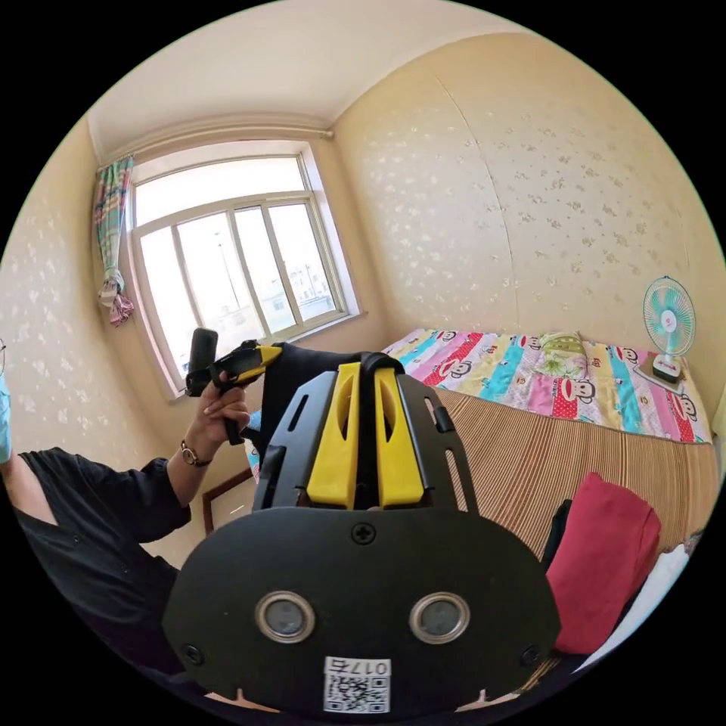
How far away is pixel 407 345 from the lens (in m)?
1.548

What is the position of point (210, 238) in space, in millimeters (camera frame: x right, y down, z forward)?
(-1225, -1057, 1221)

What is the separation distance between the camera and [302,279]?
1.765 meters

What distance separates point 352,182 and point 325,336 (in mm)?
1522

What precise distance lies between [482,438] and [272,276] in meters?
1.841

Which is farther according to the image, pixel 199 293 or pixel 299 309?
pixel 299 309

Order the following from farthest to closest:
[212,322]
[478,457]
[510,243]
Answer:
[212,322]
[510,243]
[478,457]

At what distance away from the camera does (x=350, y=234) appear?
5.652 ft

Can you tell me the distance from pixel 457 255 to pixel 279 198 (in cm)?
159.4

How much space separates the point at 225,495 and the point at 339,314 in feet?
6.326

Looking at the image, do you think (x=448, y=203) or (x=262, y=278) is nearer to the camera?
(x=448, y=203)

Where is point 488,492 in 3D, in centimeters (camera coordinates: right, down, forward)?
(34.0, 33.0, 46.7)

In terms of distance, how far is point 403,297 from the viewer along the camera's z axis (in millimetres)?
1801

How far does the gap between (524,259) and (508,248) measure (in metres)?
0.118

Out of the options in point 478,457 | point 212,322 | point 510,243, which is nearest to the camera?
point 478,457

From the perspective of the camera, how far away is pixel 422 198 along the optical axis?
1208 mm

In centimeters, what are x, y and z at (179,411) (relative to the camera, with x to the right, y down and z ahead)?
(-133.0, 28.7, 116.7)

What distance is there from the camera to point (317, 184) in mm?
1472

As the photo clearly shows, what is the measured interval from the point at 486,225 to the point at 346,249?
3.903 feet

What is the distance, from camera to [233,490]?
4.673ft

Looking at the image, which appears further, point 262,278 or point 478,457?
point 262,278

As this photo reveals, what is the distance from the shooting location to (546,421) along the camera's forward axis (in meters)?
0.582

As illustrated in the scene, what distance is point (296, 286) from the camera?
1.743 m
